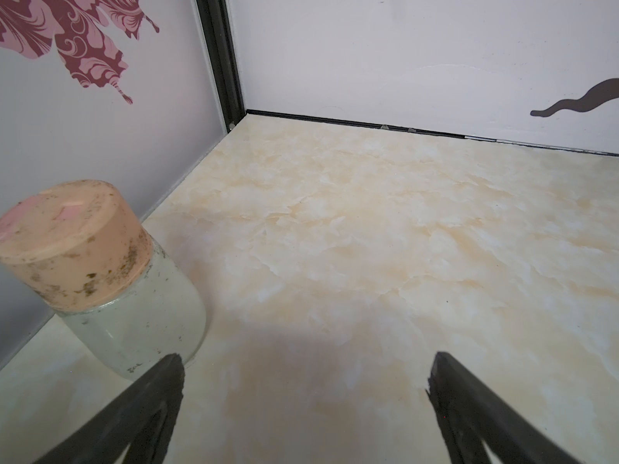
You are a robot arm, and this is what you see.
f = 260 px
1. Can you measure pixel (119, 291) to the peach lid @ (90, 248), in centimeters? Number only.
2.6
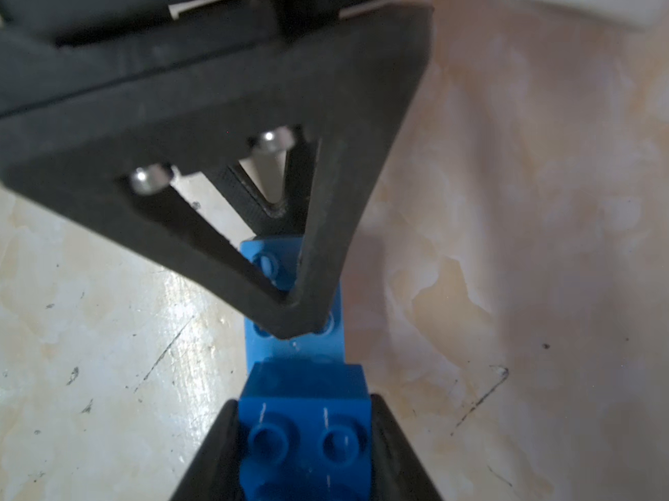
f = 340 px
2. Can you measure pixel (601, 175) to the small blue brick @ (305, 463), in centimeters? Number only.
15.7
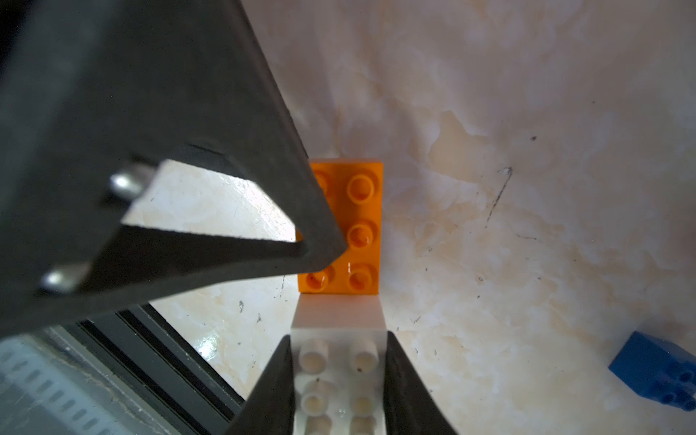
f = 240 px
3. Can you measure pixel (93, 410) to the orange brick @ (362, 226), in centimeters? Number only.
25.5
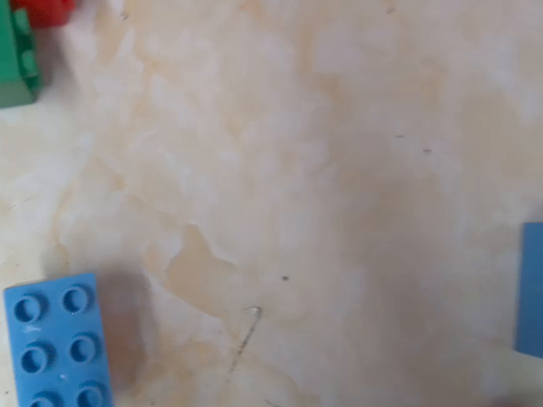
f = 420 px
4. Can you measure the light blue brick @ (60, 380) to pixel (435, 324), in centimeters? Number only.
18.5
